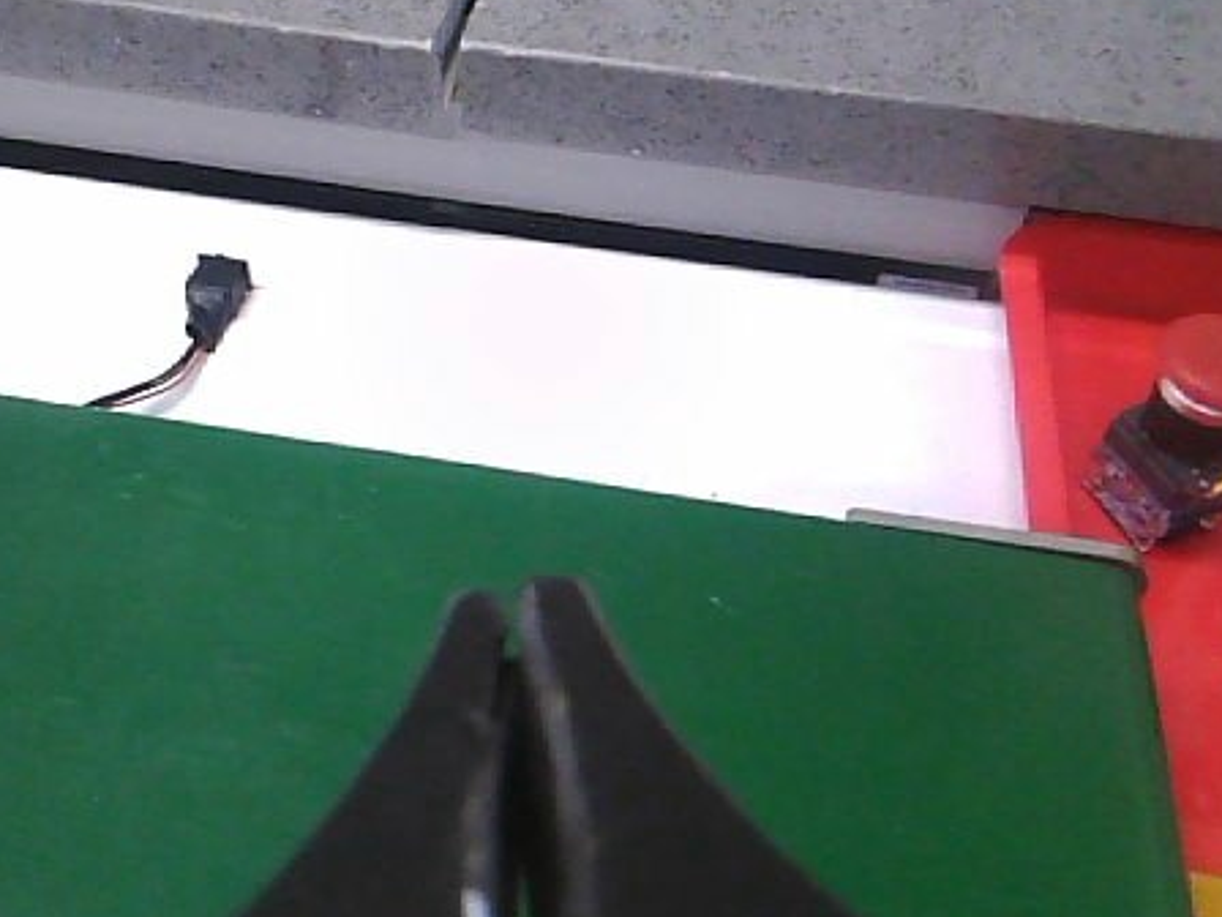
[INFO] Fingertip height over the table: 26.4 cm.
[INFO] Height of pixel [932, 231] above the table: 2.5 cm.
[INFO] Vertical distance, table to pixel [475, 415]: 0.0 cm.
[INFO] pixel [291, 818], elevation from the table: 6.8 cm.
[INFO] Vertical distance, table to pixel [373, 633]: 6.9 cm.
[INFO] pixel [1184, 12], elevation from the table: 9.2 cm.
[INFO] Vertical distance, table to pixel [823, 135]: 7.4 cm.
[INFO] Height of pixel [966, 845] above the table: 6.7 cm.
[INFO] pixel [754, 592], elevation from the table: 6.9 cm.
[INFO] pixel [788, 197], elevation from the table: 3.3 cm.
